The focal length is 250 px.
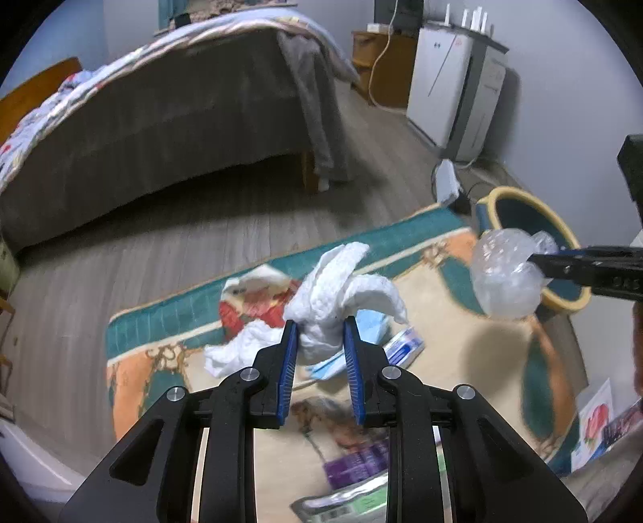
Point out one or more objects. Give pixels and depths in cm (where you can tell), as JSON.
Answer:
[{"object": "patterned rug", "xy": [442, 354], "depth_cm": 21.9}, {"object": "toothpaste-like box", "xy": [406, 345], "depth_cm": 21.7}, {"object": "purple packet", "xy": [354, 462], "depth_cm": 14.4}, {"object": "white appliance", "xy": [449, 81], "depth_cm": 65.1}, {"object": "bed", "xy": [160, 133], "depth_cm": 45.3}, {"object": "blue mask", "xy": [342, 362]}]

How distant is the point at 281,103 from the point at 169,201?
0.500 m

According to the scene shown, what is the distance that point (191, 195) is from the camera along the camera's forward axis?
0.712 m

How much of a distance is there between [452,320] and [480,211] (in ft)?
0.622

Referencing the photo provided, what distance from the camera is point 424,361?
21.7 centimetres

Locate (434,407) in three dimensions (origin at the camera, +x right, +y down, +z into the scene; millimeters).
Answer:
(36, 45, 64)

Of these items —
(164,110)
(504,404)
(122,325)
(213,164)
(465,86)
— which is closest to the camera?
(504,404)

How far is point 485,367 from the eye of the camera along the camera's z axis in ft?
0.671

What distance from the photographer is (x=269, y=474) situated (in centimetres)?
15.4

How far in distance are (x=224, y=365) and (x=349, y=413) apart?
4.80 inches

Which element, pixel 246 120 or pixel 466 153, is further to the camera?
pixel 466 153

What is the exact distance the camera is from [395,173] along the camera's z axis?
797mm

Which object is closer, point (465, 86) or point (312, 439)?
point (312, 439)

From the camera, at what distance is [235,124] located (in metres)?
0.487

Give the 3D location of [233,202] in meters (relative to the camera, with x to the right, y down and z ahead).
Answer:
(-0.264, -0.189, 0.688)

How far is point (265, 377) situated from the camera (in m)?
0.074

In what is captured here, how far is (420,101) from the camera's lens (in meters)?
0.899

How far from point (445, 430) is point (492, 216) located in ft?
1.095
